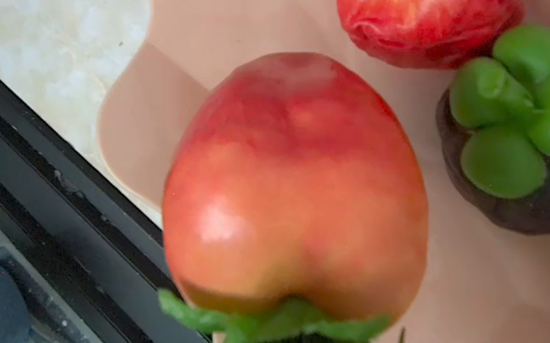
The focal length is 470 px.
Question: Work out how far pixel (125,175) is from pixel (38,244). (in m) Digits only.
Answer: 0.134

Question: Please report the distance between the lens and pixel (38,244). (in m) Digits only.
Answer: 0.282

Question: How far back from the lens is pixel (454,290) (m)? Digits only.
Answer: 0.179

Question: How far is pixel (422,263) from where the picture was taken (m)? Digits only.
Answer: 0.104

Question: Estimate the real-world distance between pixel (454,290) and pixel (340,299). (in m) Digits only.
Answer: 0.102

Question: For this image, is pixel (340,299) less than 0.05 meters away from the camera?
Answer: no

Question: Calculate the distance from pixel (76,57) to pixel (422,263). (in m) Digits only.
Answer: 0.232

